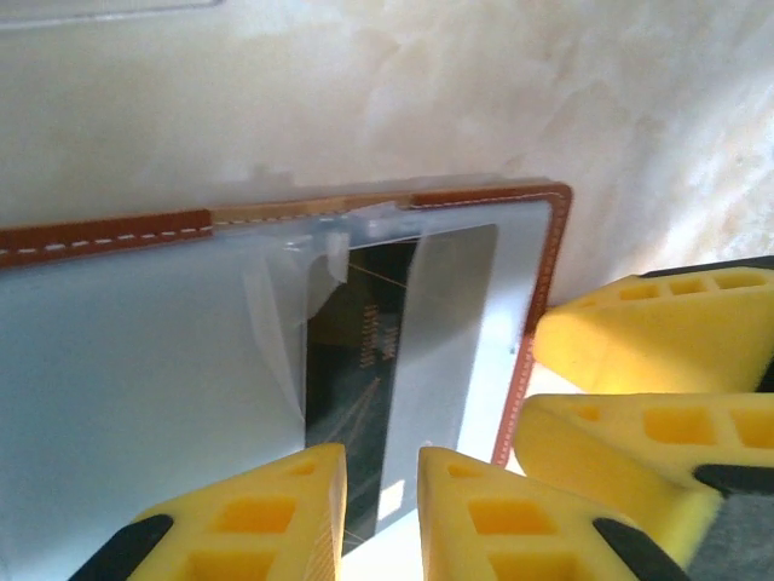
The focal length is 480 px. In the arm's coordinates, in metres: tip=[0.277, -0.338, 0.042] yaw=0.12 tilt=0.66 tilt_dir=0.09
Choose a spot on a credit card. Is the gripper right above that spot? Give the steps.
Credit card: at (448, 328)
Where the gripper would land: (318, 403)
Offset right in the image ≈ 0.040 m
Offset up in the image ≈ 0.006 m
Image right, in the arm's axes = (cos(yaw), sin(yaw)) = (cos(0.12), sin(0.12)) = (0.993, 0.120)
Image up, in the arm's axes = (-sin(yaw), cos(yaw)) = (-0.120, 0.993)
Move = offset right × image right + offset up × image up = 0.040 × (0.993, 0.120) + 0.006 × (-0.120, 0.993) = (0.039, 0.011) m
Target = tip + move = (0.277, -0.338) + (0.039, 0.011) = (0.316, -0.327) m
Length of the move = √(0.039² + 0.011²) = 0.041 m
Lined up (within 0.02 m)? 0.041 ≥ 0.02, so no
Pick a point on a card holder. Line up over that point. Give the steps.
Card holder: at (110, 236)
Where the gripper would land: (318, 403)
Offset right in the image ≈ -0.033 m
Offset up in the image ≈ 0.048 m
Image right, in the arm's axes = (cos(yaw), sin(yaw)) = (cos(0.12), sin(0.12)) = (0.993, 0.120)
Image up, in the arm's axes = (-sin(yaw), cos(yaw)) = (-0.120, 0.993)
Move = offset right × image right + offset up × image up = -0.033 × (0.993, 0.120) + 0.048 × (-0.120, 0.993) = (-0.039, 0.044) m
Target = tip + move = (0.277, -0.338) + (-0.039, 0.044) = (0.238, -0.294) m
Length of the move = √((-0.039)² + 0.044²) = 0.059 m
Lined up to begin with (within 0.02 m)? 0.059 ≥ 0.02, so no
